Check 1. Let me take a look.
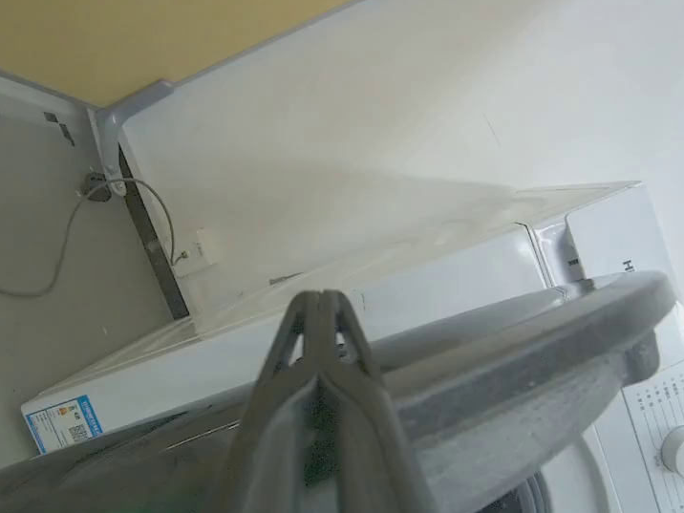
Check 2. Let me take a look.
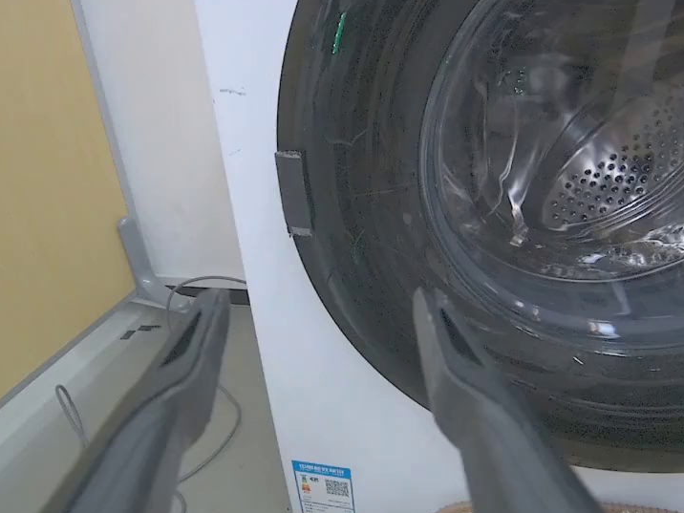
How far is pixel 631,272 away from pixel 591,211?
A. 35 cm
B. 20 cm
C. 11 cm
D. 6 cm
D
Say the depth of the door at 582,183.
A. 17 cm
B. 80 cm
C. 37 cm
C
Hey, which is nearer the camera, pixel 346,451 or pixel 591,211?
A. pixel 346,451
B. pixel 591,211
B
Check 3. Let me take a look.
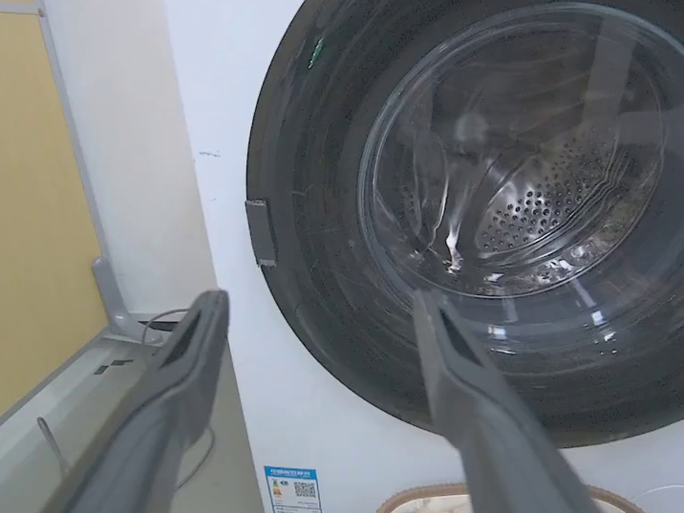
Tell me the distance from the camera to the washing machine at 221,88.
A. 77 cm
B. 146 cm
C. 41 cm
C
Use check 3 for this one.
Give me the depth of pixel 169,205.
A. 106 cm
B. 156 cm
A
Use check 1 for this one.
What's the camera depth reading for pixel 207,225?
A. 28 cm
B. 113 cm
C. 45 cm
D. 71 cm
B
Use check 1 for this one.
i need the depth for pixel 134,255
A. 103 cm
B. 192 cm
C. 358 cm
A
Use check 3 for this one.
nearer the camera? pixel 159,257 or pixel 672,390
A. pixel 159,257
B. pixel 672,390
B
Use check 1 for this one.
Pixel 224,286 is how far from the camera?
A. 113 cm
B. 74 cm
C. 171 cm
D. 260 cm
A
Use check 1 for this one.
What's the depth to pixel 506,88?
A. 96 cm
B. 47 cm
A
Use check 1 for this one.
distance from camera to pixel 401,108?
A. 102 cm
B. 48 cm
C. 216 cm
A
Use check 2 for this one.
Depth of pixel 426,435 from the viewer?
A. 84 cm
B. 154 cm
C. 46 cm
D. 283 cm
C
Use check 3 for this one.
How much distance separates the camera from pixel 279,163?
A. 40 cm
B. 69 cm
A
